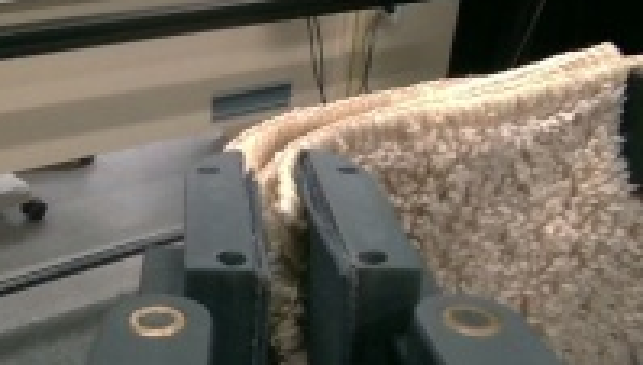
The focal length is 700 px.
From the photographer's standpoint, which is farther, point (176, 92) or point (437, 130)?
point (176, 92)

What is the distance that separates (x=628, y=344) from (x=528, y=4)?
4.633 ft

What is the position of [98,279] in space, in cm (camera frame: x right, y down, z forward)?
(-51.6, 22.6, 157.0)

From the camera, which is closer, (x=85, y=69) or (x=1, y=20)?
(x=1, y=20)

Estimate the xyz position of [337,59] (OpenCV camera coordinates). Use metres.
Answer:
(0.032, -0.292, 1.696)

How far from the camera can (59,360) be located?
135.2cm

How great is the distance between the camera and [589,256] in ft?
0.522

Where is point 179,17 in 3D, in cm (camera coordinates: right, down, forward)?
(-21.6, -25.0, 103.9)

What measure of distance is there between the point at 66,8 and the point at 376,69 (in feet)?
2.676

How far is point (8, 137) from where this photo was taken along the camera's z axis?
1.298 metres

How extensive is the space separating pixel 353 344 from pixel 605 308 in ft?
0.354

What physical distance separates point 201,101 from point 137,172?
576 millimetres

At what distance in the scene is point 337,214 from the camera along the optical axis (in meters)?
0.086

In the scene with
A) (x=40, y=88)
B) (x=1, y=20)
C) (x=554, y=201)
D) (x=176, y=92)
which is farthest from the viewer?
(x=176, y=92)

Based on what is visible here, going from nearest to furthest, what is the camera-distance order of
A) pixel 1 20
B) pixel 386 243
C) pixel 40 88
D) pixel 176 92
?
pixel 386 243 → pixel 1 20 → pixel 40 88 → pixel 176 92

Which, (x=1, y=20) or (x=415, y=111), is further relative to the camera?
(x=1, y=20)

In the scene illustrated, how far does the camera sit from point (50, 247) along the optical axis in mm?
1648

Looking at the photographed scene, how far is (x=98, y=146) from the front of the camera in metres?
1.434

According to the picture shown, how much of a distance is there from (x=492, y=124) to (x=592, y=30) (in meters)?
1.590

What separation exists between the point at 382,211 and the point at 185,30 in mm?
1018

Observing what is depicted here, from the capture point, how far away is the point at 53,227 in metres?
1.723

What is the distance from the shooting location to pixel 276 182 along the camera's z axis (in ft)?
0.324

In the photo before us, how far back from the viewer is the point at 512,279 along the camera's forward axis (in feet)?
0.478
